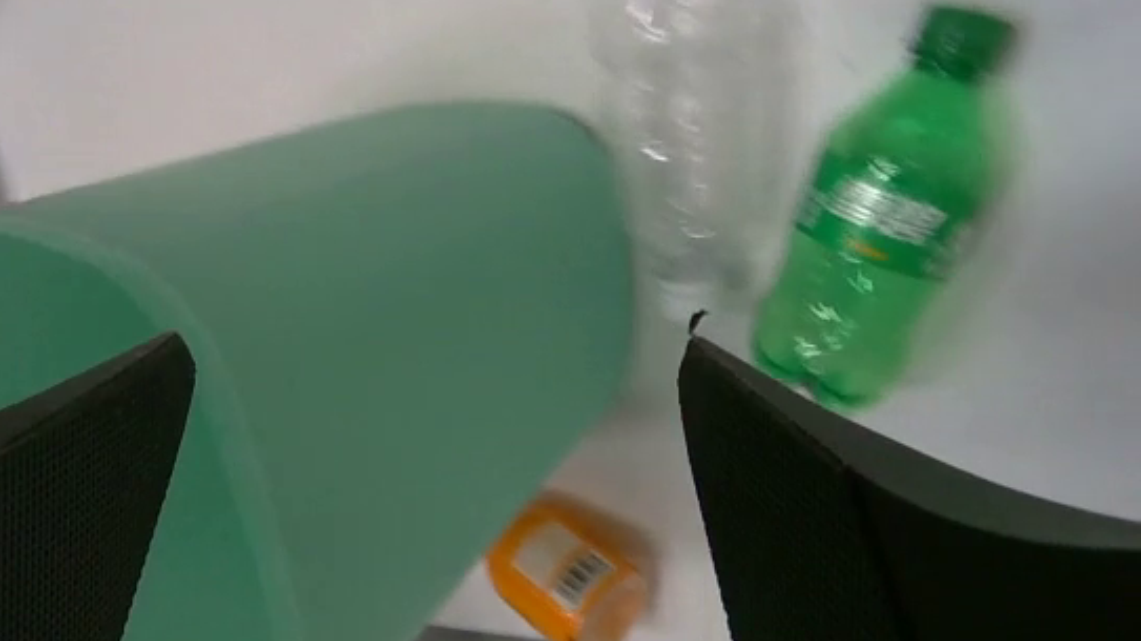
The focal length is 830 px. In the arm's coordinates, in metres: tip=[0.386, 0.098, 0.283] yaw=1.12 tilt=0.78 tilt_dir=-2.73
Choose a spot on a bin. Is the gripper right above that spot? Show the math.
Bin: pixel (364, 370)
Going straight down, the gripper lands at: (838, 96)
Gap right in the image ≈ -0.080 m
Gap up in the image ≈ -0.063 m
Image right, in the arm's axes = (cos(yaw), sin(yaw)) = (cos(1.12), sin(1.12)) = (0.436, 0.900)
Image up, in the arm's axes = (-sin(yaw), cos(yaw)) = (-0.900, 0.436)
Move = gap right × image right + gap up × image up = -0.080 × (0.436, 0.900) + (-0.063) × (-0.900, 0.436) = (0.022, -0.099) m
New position = tip + move = (0.386, 0.098) + (0.022, -0.099) = (0.408, -0.001) m
Length of the move = √(0.022² + (-0.099)²) = 0.101 m
Lined up (within 0.02 m)? 0.101 ≥ 0.02, so no
